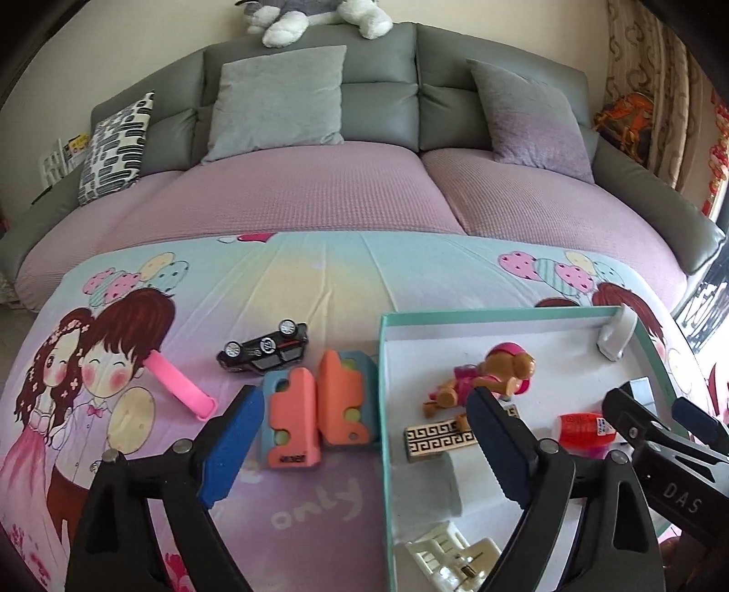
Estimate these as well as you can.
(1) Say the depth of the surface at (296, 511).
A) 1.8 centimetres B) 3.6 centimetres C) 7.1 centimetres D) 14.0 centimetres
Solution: D)
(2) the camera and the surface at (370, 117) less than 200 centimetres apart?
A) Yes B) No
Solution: A)
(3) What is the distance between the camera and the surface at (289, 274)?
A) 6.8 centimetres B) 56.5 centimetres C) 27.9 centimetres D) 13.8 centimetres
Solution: C)
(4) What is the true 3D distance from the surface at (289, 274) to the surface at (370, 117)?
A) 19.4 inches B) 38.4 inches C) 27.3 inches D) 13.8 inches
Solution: C)
